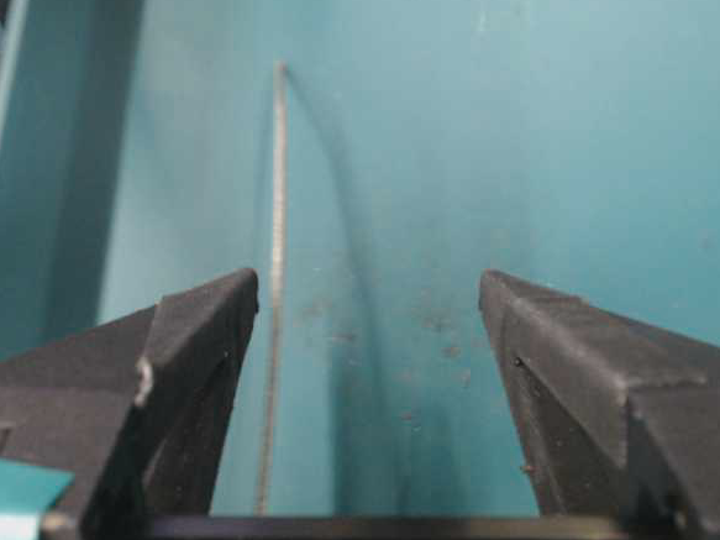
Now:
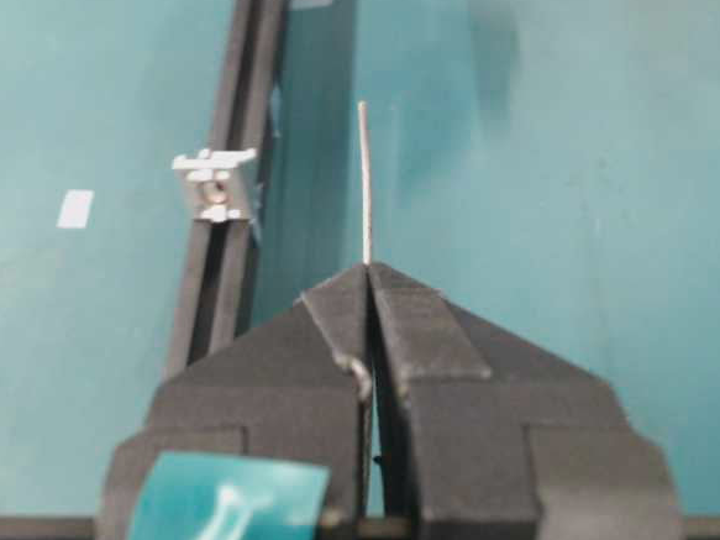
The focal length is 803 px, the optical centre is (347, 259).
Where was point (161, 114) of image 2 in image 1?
out of view
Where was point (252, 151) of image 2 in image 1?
out of view
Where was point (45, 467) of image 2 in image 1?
out of view
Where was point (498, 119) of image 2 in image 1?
out of view
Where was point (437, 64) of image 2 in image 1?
out of view
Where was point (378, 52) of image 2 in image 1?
out of view
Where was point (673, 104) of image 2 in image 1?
out of view
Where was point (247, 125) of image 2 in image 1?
out of view
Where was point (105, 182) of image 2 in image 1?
out of view
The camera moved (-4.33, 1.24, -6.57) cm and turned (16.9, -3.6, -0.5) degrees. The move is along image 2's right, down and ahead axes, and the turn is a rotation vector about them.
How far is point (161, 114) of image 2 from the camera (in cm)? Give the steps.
Match in image 1: out of view, so can't triangulate
Depth by eye ~ 33.5 cm
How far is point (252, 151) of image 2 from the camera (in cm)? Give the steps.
Match in image 1: out of view, so can't triangulate
Depth by eye ~ 26.7 cm
